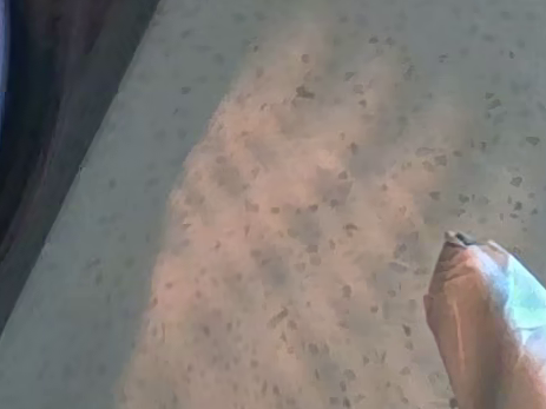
Looking at the surface at [191, 177] and the surface at [56, 137], the camera sits closer to the surface at [56, 137].
The photo places the surface at [323, 151] at a depth of 250 mm.
Straight-line distance, the surface at [171, 221] to the surface at [372, 394]: 89 mm.
The range from the camera to the surface at [11, 380] is 285 mm.
The surface at [372, 394] has a depth from the camera of 256 mm.
The range from the camera to the surface at [311, 28] is 246 mm.
In the real scene, the surface at [323, 151] and the surface at [11, 380] are separated by 150 mm, point to point.
